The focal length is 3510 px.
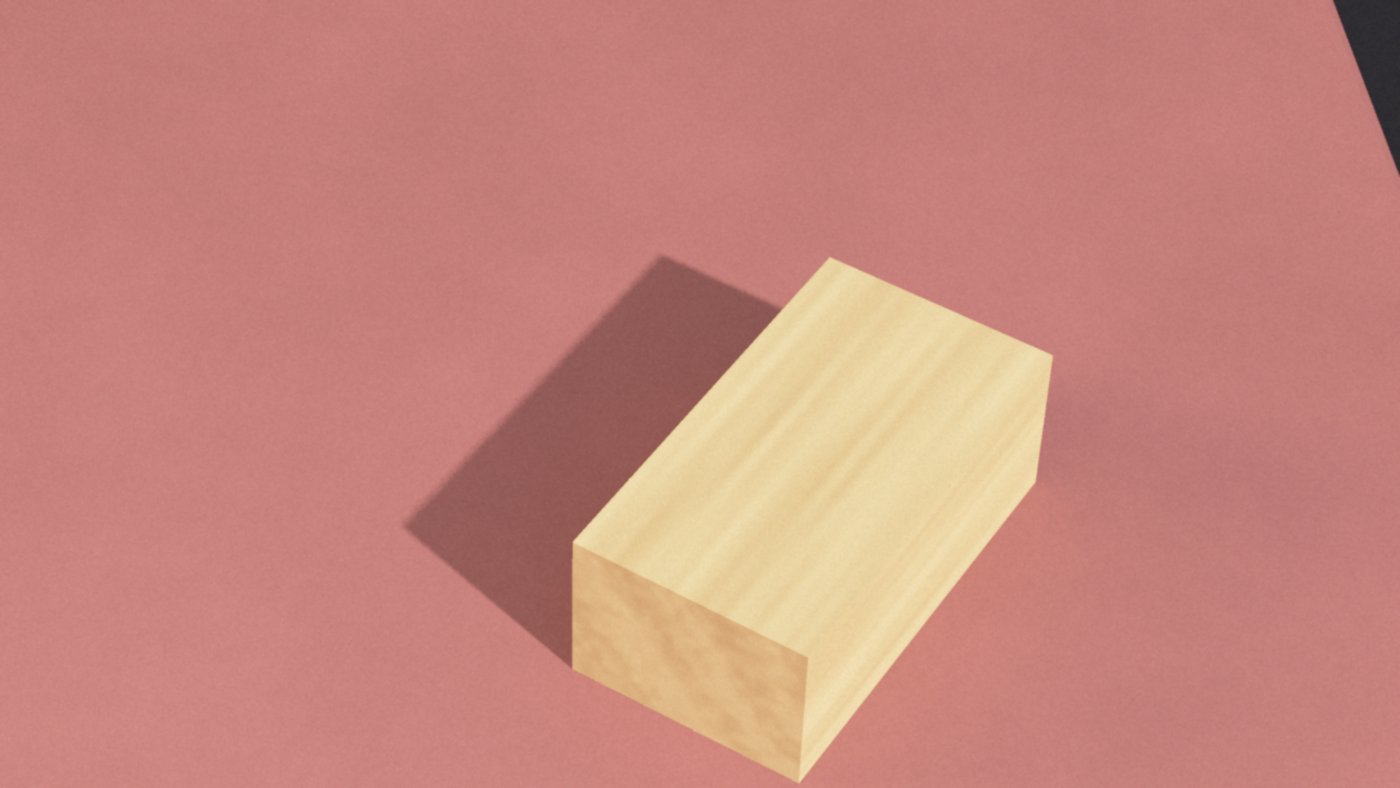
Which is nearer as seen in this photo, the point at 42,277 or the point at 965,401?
the point at 965,401

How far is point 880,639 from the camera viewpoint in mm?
464

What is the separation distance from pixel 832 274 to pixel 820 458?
1.42 inches

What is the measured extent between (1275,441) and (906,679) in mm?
72

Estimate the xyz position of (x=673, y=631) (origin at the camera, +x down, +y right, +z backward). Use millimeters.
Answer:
(31, -3, -453)

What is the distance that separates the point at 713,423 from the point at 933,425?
30 mm

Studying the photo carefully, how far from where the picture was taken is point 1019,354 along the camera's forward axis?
481 millimetres

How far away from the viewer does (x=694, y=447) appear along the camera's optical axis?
466 mm

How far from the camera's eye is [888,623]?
1.524ft

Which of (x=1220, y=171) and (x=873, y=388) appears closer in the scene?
(x=873, y=388)

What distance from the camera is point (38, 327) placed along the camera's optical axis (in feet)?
1.690

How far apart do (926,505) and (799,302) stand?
41mm

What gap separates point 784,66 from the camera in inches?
22.13

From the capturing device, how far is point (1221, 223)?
0.538 meters

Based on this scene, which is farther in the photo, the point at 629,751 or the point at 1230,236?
the point at 1230,236

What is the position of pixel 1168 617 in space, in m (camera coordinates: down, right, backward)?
(0.031, 0.064, -0.481)

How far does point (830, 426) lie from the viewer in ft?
1.541

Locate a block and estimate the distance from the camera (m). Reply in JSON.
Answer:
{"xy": [808, 516], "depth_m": 0.458}
